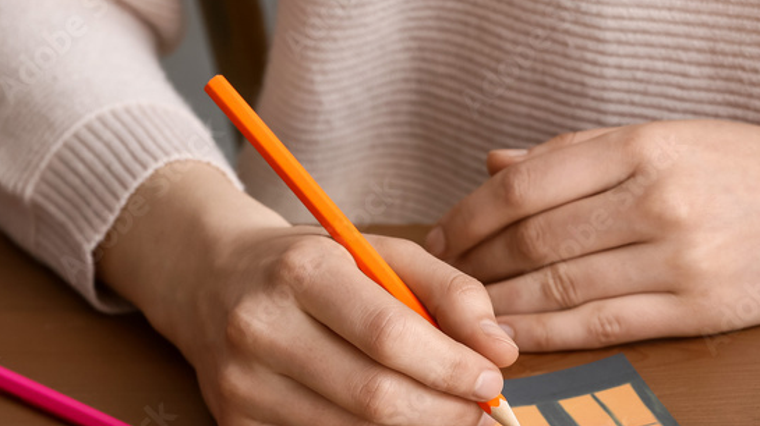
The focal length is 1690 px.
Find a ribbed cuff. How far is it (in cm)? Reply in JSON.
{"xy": [108, 185], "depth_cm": 77.3}
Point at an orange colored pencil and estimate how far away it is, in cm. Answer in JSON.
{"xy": [333, 219], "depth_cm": 64.3}
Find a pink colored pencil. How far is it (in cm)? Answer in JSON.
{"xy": [31, 393], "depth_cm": 67.9}
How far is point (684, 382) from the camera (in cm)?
68.3
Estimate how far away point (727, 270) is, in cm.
71.5
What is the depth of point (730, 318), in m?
0.716
